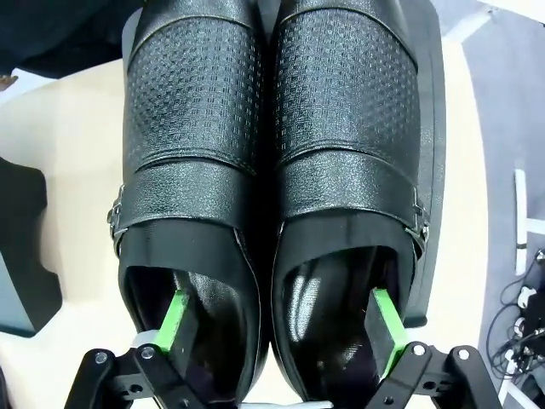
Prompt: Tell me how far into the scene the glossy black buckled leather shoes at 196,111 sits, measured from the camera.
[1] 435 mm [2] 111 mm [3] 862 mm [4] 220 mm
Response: [2]

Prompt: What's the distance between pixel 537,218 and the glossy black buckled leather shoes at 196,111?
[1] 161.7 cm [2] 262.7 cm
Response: [1]

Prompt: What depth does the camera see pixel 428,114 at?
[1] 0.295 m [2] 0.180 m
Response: [2]

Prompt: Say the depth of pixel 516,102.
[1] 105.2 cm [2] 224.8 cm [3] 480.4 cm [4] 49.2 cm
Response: [1]

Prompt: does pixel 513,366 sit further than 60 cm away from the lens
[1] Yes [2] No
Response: [1]

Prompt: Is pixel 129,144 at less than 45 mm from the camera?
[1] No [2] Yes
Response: [1]

